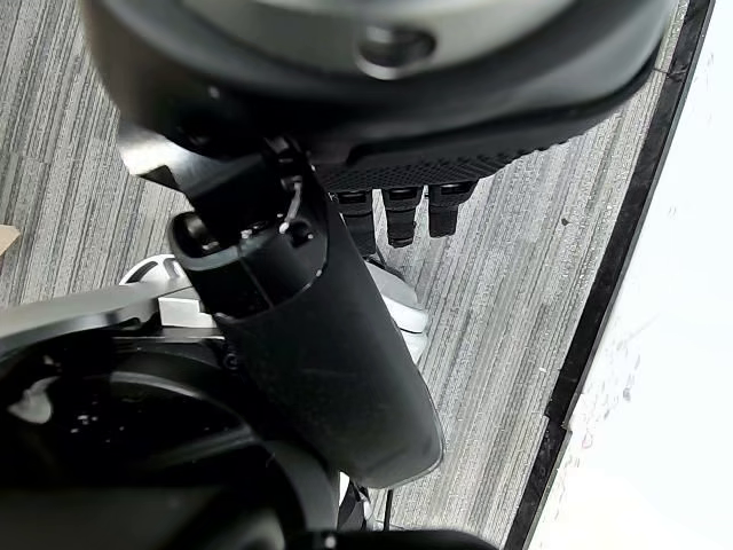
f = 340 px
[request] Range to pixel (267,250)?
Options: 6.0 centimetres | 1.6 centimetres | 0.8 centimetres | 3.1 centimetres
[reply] 6.0 centimetres
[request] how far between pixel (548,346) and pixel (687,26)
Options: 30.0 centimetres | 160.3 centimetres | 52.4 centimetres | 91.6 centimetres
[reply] 52.4 centimetres
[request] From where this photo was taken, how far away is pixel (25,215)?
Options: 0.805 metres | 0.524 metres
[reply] 0.524 metres
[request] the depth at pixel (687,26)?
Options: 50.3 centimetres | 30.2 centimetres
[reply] 50.3 centimetres
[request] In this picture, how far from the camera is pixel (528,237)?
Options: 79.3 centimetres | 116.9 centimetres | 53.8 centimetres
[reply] 53.8 centimetres
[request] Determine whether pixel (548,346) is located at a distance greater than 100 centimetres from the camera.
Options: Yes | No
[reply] No
